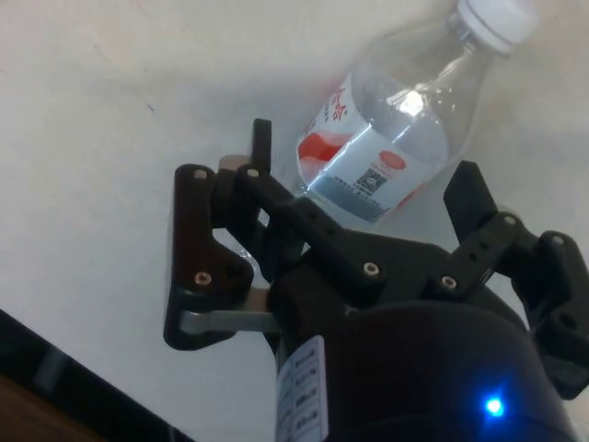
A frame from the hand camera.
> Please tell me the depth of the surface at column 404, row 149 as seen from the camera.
approximately 0.258 meters
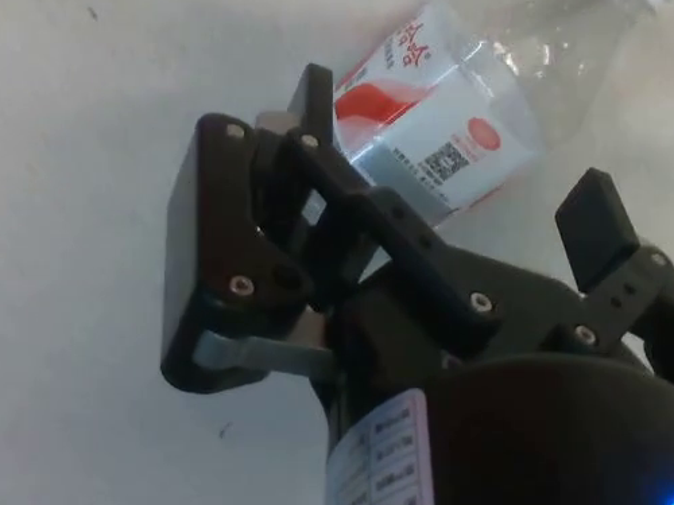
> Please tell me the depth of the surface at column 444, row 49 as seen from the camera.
approximately 0.262 meters
